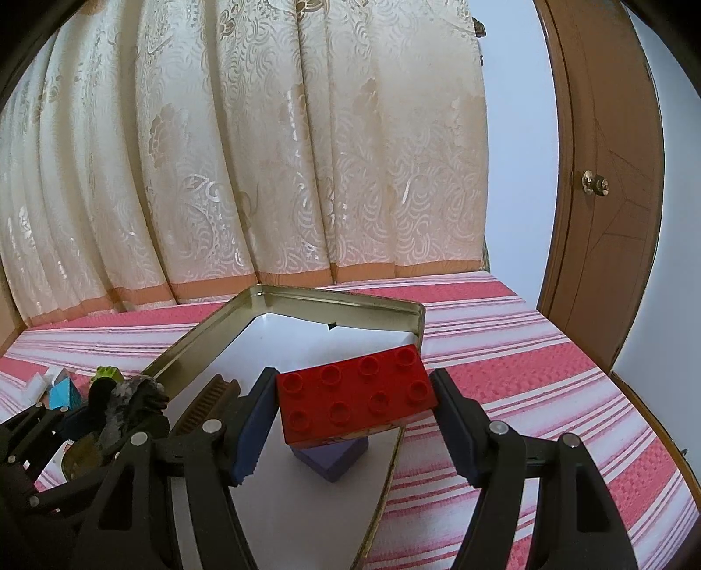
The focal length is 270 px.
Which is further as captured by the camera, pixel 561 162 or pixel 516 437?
pixel 561 162

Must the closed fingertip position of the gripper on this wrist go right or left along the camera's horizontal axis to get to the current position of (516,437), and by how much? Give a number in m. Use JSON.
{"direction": "right", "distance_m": 0.049}

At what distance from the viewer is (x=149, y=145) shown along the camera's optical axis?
0.252m

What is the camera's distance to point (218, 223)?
0.328 meters

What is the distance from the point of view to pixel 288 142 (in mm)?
284

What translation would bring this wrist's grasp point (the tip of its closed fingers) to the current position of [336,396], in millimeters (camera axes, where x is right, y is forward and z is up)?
(-8, -30, 0)

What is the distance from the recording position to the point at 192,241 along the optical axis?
0.335m

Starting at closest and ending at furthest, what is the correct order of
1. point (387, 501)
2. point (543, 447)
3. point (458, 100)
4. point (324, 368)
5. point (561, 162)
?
point (543, 447), point (324, 368), point (387, 501), point (458, 100), point (561, 162)

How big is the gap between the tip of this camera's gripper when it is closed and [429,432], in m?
0.097

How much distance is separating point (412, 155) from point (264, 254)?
251 mm

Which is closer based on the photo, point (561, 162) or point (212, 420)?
point (212, 420)

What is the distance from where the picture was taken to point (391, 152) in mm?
311

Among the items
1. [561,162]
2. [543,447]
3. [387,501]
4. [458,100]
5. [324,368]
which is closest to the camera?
[543,447]

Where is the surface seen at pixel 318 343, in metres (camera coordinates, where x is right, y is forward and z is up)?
(-0.036, 0.269, -0.042)

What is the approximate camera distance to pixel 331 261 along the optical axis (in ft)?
1.291

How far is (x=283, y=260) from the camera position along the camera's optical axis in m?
0.379

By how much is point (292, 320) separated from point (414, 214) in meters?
0.225

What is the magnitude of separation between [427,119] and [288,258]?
0.908 ft

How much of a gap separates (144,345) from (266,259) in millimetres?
219

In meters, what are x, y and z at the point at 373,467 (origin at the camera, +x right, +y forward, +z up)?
(0.013, 0.151, -0.107)

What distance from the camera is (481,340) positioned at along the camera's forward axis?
0.895ft

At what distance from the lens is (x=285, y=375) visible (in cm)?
10.4

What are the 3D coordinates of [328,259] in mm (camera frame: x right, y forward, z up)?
(-36, 386, 61)

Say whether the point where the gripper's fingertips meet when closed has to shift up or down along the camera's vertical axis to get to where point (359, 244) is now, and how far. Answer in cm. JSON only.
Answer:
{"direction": "up", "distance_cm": 11.7}

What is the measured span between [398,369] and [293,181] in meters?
0.294

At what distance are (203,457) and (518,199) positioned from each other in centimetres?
59.2

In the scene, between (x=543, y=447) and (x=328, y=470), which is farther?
(x=328, y=470)
